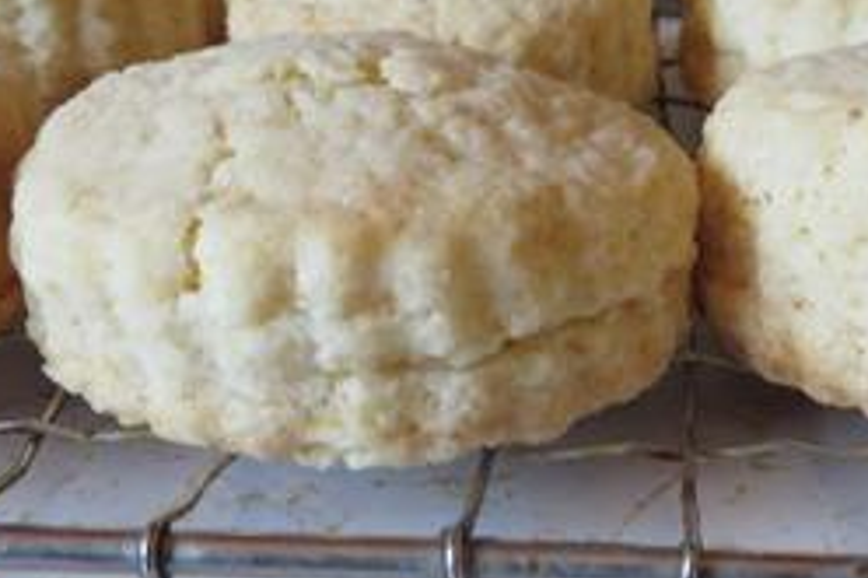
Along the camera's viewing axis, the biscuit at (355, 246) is 22.6 cm out.
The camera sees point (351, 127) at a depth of 24.1 cm.
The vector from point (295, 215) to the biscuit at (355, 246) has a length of 0.7 cm.
